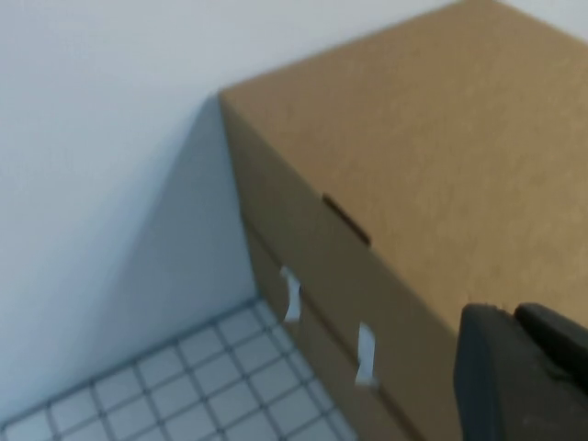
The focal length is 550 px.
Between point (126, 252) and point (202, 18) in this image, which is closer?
point (202, 18)

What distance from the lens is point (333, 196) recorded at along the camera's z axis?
1.247 feet

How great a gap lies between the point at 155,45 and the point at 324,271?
0.21 m

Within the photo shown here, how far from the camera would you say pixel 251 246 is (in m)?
0.58

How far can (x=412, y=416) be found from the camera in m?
0.39

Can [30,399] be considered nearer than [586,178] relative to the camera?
No

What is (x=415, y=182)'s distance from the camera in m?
0.39

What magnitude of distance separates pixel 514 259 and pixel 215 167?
0.928 feet

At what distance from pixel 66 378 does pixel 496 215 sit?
1.525 ft

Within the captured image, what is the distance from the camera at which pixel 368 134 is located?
42.4 centimetres

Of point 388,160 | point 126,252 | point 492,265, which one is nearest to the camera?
point 492,265

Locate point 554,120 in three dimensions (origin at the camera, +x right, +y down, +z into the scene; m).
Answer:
(0.198, -0.080, 0.418)

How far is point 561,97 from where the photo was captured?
435 millimetres

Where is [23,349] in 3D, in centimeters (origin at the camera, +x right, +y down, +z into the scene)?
(-25.2, 11.6, 53.6)

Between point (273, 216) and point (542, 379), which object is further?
point (273, 216)

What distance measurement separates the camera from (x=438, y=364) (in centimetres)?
32.5

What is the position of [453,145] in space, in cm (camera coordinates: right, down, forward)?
(12.0, -6.0, 40.8)

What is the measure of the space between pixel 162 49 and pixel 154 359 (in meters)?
0.32

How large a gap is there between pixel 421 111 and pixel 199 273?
0.940 feet

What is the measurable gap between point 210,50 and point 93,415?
0.37 meters

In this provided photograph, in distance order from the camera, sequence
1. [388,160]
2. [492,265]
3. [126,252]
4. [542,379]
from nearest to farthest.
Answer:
[542,379]
[492,265]
[388,160]
[126,252]

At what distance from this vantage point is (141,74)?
0.43 meters

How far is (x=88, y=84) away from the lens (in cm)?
41.2
